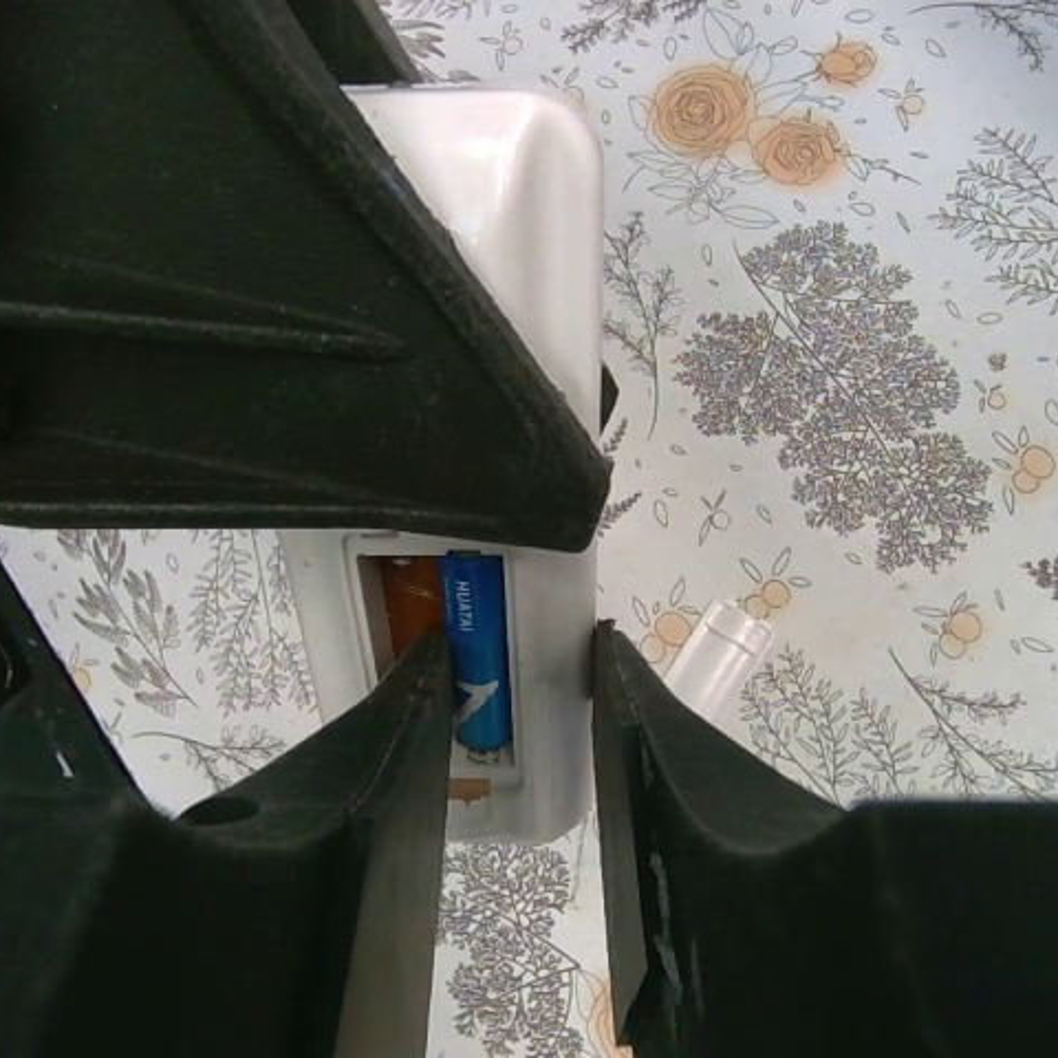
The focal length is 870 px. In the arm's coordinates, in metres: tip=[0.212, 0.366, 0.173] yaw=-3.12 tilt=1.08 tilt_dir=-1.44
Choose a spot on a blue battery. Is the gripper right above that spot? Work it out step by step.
Blue battery: pixel (477, 622)
Spot straight below the gripper: (526, 649)
Offset right in the image ≈ -0.003 m
Offset up in the image ≈ 0.003 m
Image right, in the arm's axes = (cos(yaw), sin(yaw)) = (cos(-3.12), sin(-3.12)) = (-1.000, -0.022)
Image up, in the arm's axes = (-sin(yaw), cos(yaw)) = (0.022, -1.000)
Move = offset right · image right + offset up · image up = -0.003 · (-1.000, -0.022) + 0.003 · (0.022, -1.000) = (0.003, -0.003) m
Goal = tip + move = (0.212, 0.366) + (0.003, -0.003) = (0.215, 0.363) m
Length of the move = √(0.003² + (-0.003)²) = 0.004 m
Lined up (within 0.02 m)? 0.004 < 0.02, so yes
